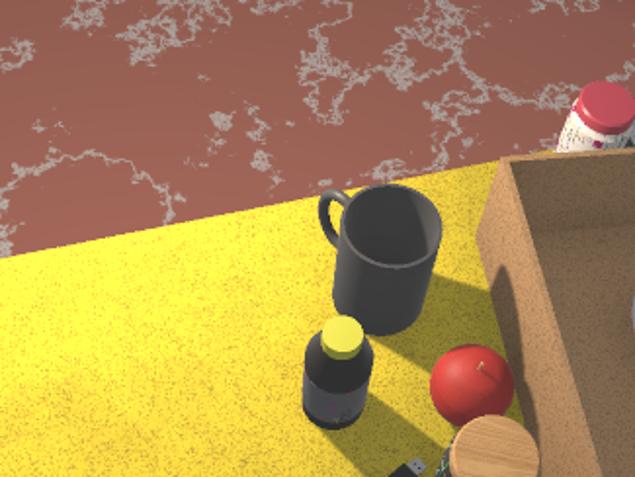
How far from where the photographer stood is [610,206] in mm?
878

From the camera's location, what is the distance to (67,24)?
7.033 feet

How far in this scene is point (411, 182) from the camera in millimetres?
931

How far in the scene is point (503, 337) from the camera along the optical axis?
83.6cm

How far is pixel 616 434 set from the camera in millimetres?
788

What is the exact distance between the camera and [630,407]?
80.3 centimetres

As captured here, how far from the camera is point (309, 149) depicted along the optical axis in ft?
6.54

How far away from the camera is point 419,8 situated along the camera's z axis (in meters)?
2.24

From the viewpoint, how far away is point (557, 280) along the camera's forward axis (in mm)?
873
